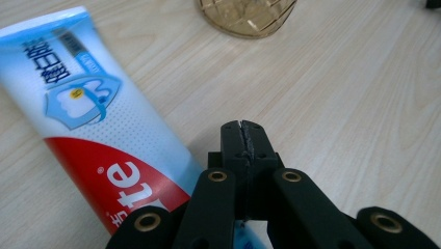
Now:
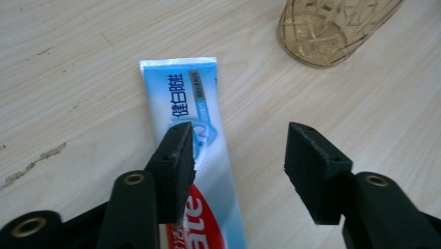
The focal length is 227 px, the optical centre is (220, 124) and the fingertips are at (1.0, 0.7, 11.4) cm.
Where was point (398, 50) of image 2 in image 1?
[339, 18]
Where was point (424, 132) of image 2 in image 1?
[374, 107]
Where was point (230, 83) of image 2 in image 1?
[129, 61]
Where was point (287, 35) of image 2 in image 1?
[204, 1]
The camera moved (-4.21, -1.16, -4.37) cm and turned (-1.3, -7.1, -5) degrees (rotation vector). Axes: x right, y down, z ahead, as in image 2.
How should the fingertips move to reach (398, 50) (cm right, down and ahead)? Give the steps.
Match in image 1: (339, 18)
Lens distortion: small
With the camera's turn undone = (339, 18) rotated by (1.3, 7.1, 5) degrees = (389, 16)
Parallax in y = 16 − 50 = -34 px
Pixels from centre = 16 − 124 = -108 px
Depth = (focal length × move down − pixels from centre × move ahead) / parallax = (227 × (-1.16) − (-108) × (-4.37)) / (-34) = (-263.32 − 471.96) / (-34) = -735.28 / (-34) = 21.6 cm
Right of the camera ≈ 17.2 cm
Down from the camera ≈ -7.2 cm
From the fingertips = (right, down, depth) − fingertips = (17.2, -7.2, 21.6) − (1.0, 0.7, 11.4) = (16.2, -7.9, 10.2) cm
Would closing now pinch that exact spot? no
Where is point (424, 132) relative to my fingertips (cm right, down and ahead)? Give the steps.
Match in image 1: (374, 107)
Lens distortion: small
With the camera's turn undone = (374, 107) rotated by (1.3, 7.1, 5) degrees = (421, 116)
Parallax in y = 116 − 132 = -16 px
Pixels from centre = 116 − 124 = -8 px
Depth = (focal length × move down − pixels from centre × move ahead) / parallax = (227 × (-1.16) − (-8) × (-4.37)) / (-16) = (-263.32 − 34.96) / (-16) = -298.28 / (-16) = 18.6 cm
Right of the camera ≈ 17.0 cm
Down from the camera ≈ 0.6 cm
From the fingertips = (right, down, depth) − fingertips = (17.0, 0.6, 18.6) − (1.0, 0.7, 11.4) = (16.0, -0.1, 7.2) cm
Would closing now pinch that exact spot? no
